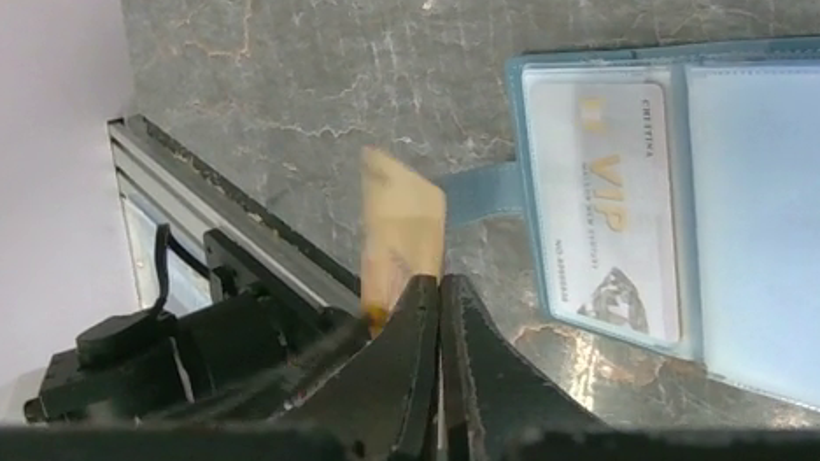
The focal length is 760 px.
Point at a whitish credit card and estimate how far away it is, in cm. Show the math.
Position in the image: (598, 121)
Opposite edges: (594, 82), (610, 325)
Span in pixels = sqrt((610 - 594)^2 + (325 - 82)^2) = 244 px
True span ≈ 8.5 cm
Depth = focal length * true span / span in pixels = 760 * 8.5 / 244 = 26.5 cm
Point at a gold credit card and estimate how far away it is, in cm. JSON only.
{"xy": [403, 198], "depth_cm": 16.8}
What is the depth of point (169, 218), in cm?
63.5
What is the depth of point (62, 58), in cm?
64.4
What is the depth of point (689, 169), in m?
0.222
